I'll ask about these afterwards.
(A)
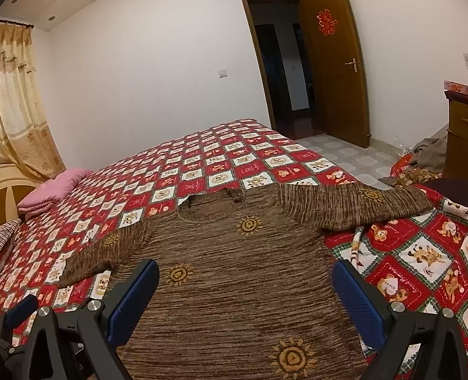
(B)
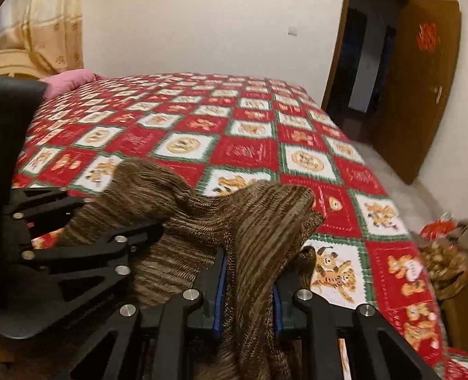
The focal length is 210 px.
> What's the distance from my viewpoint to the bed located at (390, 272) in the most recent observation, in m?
0.15 m.
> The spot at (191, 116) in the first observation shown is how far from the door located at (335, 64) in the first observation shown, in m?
1.72 m.
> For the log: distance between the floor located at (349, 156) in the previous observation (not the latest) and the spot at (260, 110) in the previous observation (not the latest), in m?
1.13 m.
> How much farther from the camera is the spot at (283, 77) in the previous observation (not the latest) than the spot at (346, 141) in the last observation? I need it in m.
3.10 m.
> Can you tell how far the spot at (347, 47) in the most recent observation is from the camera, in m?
2.44 m.
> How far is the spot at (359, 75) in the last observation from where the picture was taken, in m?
2.72 m.
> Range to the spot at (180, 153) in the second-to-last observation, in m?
1.03 m.
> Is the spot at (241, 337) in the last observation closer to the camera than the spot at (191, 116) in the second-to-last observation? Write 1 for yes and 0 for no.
1
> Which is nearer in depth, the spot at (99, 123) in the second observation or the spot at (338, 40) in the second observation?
The spot at (99, 123) in the second observation.
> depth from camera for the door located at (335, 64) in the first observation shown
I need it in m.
1.85 m.
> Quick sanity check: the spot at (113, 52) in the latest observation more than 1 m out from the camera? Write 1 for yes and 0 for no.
1
